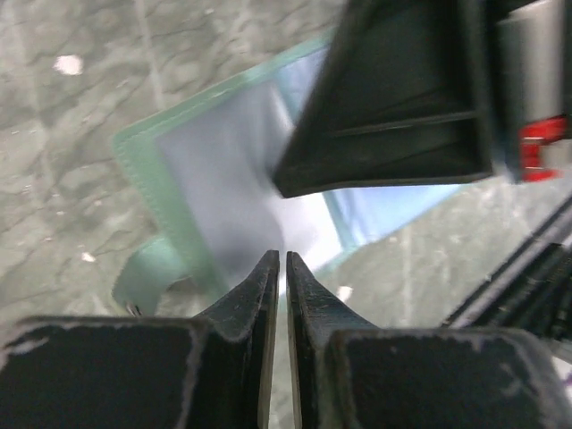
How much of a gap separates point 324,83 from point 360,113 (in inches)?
0.62

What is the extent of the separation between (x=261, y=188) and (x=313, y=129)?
3.9 centimetres

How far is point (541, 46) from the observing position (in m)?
0.075

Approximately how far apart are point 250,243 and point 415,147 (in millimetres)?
76

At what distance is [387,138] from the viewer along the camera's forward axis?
119mm

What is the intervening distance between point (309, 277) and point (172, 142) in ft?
0.250

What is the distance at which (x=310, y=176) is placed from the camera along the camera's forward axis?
0.134 metres

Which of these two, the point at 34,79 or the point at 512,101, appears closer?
the point at 512,101

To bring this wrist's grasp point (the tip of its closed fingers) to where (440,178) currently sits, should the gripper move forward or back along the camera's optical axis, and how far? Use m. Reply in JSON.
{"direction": "back", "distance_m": 0.036}

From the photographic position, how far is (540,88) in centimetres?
8.0

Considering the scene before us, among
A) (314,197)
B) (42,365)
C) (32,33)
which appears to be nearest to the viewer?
(42,365)

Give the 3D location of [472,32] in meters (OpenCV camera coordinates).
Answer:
(0.045, -0.044, 0.083)

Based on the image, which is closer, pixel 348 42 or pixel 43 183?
pixel 348 42

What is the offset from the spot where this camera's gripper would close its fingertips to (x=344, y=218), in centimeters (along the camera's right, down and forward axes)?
(2.8, -1.8, 2.1)

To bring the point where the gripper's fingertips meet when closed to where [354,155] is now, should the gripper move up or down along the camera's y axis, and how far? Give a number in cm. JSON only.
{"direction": "up", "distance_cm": 4.1}

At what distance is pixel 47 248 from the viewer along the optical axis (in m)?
0.125

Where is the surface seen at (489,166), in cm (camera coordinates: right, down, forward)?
(6.1, -1.5, 10.4)

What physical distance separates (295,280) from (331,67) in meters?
0.064

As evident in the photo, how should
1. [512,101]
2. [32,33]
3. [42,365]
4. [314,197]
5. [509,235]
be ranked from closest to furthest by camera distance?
[42,365]
[512,101]
[32,33]
[314,197]
[509,235]

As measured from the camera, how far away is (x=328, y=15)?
0.159 meters

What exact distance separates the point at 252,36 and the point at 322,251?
101 millimetres

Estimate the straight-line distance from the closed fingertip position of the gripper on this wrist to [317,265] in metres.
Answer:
0.028

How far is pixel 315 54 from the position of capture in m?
0.151

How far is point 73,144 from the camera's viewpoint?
123mm

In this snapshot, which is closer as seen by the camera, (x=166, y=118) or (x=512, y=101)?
(x=512, y=101)

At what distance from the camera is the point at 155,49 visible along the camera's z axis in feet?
0.426

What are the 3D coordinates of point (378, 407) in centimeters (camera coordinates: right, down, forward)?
(0.8, 1.6, 2.9)
